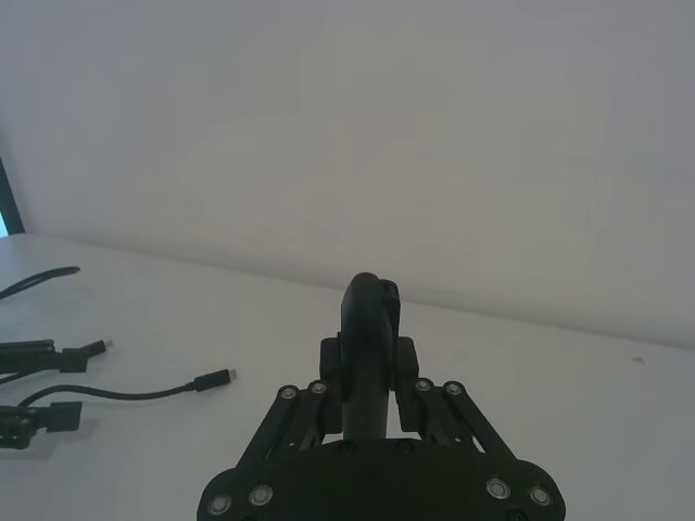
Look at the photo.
pixel 371,255 distance from viewpoint: 19.2in.
pixel 112,386 z distance from camera: 13.8in.
real distance pixel 368,66 to pixel 60,124: 18.9in.
estimated depth of pixel 240,312: 17.0in.
pixel 368,66 camera range: 16.0in.
deeper of pixel 683,322 and pixel 60,124: Pixel 60,124.
pixel 560,459 → pixel 240,312 length: 11.9in.
straight-line distance pixel 683,322 to pixel 112,386: 19.8in.
